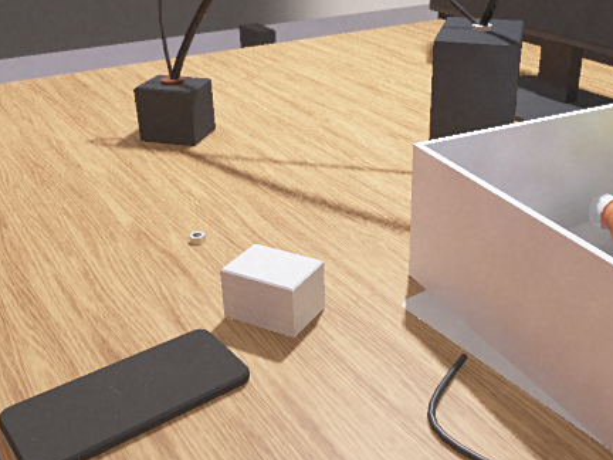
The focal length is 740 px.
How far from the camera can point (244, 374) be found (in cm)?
50.9

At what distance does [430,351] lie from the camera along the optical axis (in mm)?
534

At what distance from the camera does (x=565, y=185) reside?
66.1 cm

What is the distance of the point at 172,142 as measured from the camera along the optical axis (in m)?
0.916

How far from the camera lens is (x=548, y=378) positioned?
480mm

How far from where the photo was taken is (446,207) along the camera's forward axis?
1.805 feet

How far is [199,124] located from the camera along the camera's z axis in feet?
2.992

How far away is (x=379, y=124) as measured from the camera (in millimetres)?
968
